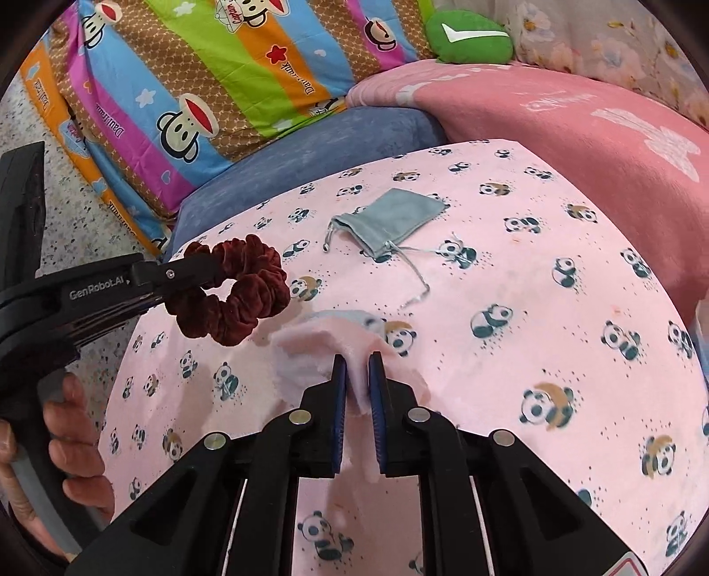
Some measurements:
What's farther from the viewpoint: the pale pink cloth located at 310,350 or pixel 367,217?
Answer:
pixel 367,217
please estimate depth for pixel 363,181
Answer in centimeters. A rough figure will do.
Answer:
35cm
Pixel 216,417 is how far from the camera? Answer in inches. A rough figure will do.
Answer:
8in
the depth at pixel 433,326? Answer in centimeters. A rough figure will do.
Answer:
18cm
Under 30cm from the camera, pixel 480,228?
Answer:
yes
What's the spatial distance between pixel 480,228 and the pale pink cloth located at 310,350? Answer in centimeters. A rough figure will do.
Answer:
18cm
